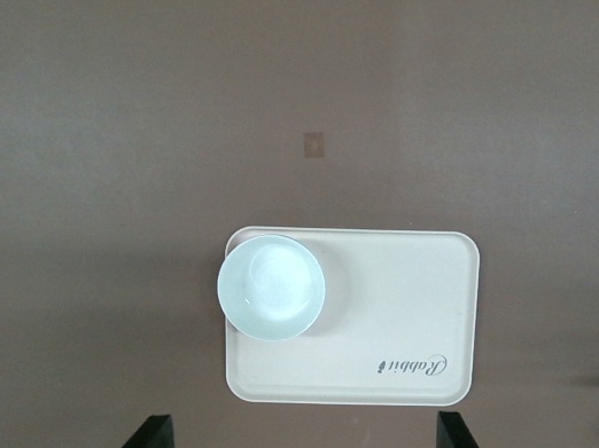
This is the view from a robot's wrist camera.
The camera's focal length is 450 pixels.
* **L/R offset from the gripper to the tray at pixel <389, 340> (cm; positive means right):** 7.7
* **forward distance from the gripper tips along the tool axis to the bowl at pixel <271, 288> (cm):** 36.7
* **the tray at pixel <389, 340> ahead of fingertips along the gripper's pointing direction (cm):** 38.5
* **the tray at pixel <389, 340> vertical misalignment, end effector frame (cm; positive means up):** -8.1
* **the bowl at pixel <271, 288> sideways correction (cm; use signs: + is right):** -6.6
